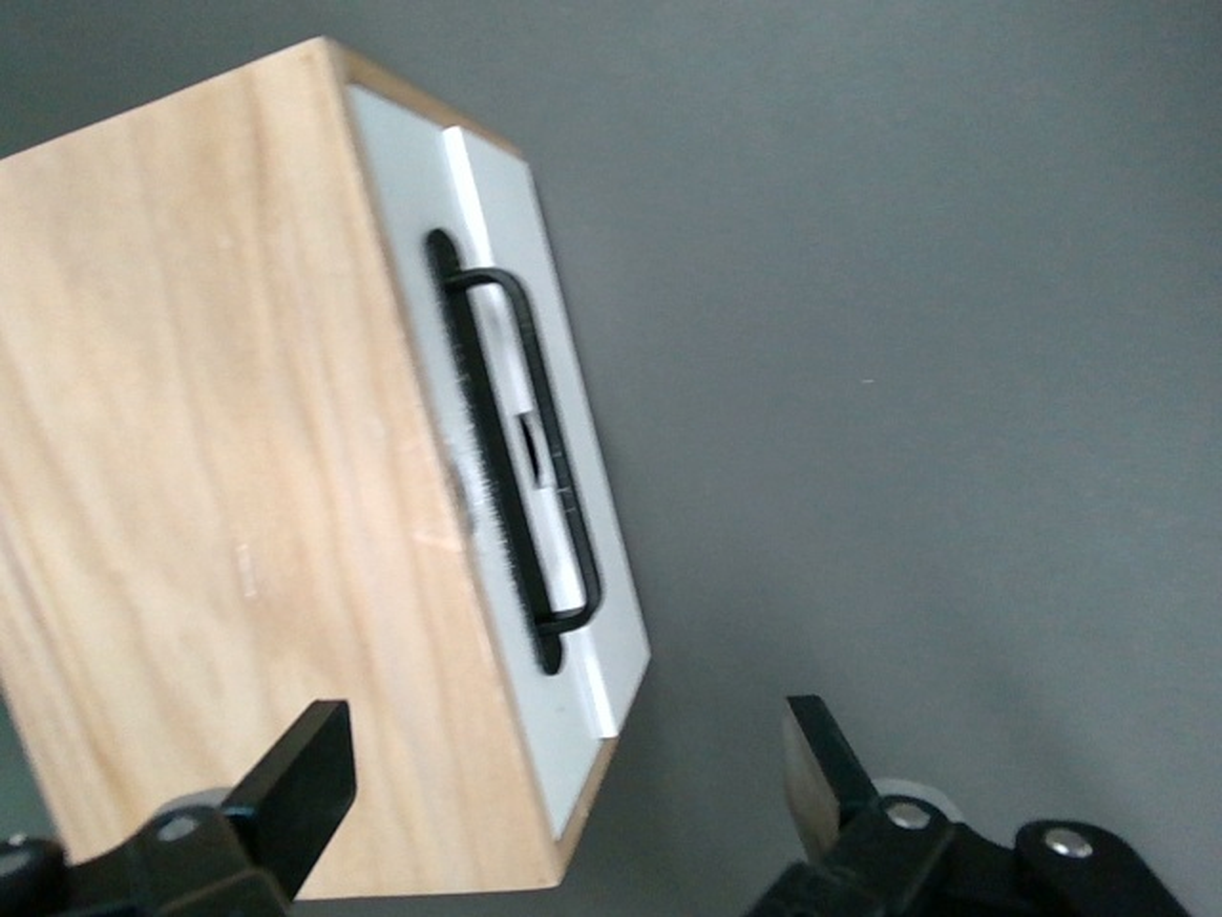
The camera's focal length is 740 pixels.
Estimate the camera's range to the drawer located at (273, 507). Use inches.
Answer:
11.8 in.
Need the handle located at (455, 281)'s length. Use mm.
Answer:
166 mm.
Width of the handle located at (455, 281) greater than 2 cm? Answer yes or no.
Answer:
Yes.
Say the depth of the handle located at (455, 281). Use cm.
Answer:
31.4 cm.
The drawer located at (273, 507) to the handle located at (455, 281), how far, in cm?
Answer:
12.0 cm.
